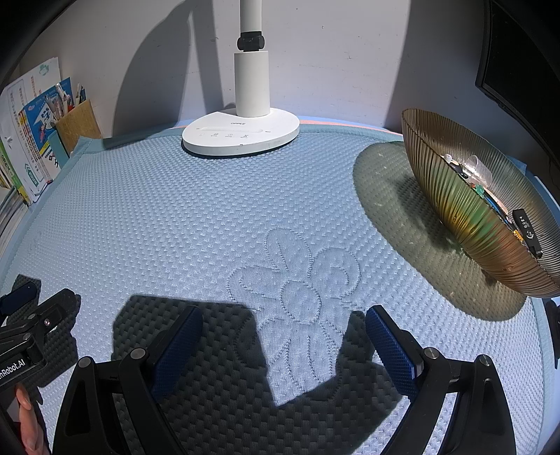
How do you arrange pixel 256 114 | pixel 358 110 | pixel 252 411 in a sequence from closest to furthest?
pixel 252 411, pixel 256 114, pixel 358 110

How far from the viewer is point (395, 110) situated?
290 millimetres

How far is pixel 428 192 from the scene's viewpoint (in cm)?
14.3

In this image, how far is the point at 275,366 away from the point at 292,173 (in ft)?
0.53

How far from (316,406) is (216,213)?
144mm

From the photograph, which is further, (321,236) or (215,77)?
(215,77)

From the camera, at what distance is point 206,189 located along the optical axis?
0.18m

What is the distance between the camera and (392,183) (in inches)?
7.57

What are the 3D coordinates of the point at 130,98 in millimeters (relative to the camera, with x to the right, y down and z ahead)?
(-294, -286, 262)

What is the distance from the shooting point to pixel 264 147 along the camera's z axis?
0.687 feet

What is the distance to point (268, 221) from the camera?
0.506 feet

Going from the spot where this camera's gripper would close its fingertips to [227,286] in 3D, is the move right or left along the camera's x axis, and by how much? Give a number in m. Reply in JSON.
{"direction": "left", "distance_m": 0.033}

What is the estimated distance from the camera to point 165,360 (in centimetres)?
6.5

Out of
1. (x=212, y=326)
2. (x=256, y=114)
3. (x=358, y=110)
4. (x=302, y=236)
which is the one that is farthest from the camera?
(x=358, y=110)

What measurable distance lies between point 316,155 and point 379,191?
0.08 m

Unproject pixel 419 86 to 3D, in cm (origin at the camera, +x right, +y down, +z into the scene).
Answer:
(23.9, -28.0, 24.0)

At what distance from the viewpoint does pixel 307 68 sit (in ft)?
0.82

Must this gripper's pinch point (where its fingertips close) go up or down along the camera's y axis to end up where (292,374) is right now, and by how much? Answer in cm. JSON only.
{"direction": "down", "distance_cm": 2.7}

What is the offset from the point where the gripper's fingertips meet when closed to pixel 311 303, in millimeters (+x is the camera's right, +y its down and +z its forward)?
(15, -5, -12)

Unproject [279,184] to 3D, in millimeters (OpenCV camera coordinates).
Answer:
(-2, -54, 182)

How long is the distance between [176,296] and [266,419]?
8.5cm

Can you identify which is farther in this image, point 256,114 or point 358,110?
point 358,110

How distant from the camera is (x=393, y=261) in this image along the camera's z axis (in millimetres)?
134

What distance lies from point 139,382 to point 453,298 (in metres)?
0.18

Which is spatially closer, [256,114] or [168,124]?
[256,114]

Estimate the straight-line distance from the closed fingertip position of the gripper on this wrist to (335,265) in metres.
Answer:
0.04

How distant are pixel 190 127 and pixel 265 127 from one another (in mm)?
108
